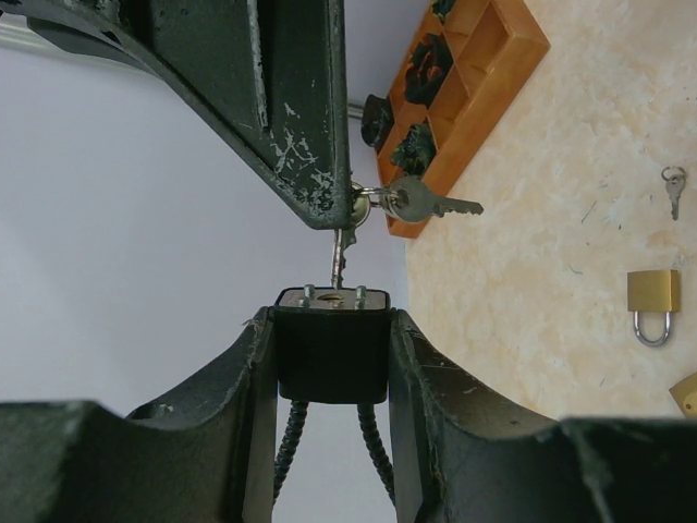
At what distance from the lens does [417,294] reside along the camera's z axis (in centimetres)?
75.0

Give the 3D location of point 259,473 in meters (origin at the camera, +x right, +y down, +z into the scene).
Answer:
(-0.018, 0.042, 0.093)

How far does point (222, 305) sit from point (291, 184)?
0.601 metres

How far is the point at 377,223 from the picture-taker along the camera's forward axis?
2.747 ft

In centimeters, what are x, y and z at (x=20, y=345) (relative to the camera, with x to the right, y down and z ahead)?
(-42.8, 11.0, 59.7)

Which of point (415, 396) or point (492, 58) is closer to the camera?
point (415, 396)

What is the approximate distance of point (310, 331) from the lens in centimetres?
12.9

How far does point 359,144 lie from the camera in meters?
0.901

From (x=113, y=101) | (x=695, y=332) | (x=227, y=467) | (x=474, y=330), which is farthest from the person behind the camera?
(x=113, y=101)

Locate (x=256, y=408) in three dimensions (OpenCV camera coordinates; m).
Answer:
(-0.017, 0.027, 0.087)

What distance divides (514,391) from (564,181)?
8.81 inches

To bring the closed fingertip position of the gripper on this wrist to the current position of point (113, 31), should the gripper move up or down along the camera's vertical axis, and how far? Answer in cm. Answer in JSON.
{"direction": "up", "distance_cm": 7.9}

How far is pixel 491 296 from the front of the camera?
0.564 m

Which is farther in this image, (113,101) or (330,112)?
(113,101)

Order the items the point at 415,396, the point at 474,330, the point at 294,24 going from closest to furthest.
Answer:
the point at 415,396 < the point at 294,24 < the point at 474,330

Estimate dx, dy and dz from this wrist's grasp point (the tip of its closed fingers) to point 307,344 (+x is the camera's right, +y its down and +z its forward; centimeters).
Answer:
(-0.7, 0.4, -2.0)

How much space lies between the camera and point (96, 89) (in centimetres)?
77.8

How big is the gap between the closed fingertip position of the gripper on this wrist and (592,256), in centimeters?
35.7

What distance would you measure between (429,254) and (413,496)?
25.42 inches

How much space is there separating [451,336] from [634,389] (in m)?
0.279

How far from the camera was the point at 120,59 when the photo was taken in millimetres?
154

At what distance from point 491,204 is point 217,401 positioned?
0.555 metres

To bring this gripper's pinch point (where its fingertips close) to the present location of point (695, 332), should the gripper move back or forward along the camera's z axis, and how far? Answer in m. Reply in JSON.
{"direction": "forward", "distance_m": 0.184}

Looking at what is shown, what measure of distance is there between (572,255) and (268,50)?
0.405 meters

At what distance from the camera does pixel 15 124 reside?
709 millimetres

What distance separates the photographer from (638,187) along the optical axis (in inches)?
15.37

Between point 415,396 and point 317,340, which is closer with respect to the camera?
point 415,396
